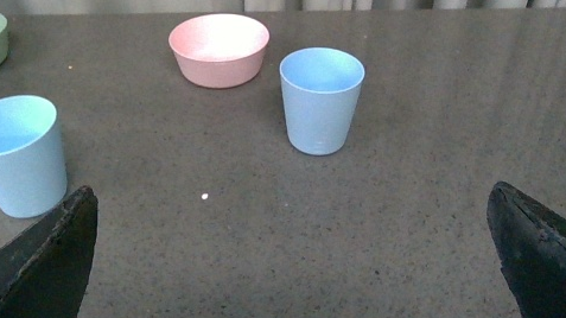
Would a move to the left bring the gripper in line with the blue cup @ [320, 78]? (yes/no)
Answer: No.
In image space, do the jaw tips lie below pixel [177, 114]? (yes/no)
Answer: Yes.
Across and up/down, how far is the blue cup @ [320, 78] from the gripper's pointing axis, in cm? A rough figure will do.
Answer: 6 right, then 16 down
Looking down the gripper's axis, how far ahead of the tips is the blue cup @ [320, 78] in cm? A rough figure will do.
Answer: 34
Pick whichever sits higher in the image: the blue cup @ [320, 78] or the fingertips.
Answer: The blue cup @ [320, 78].
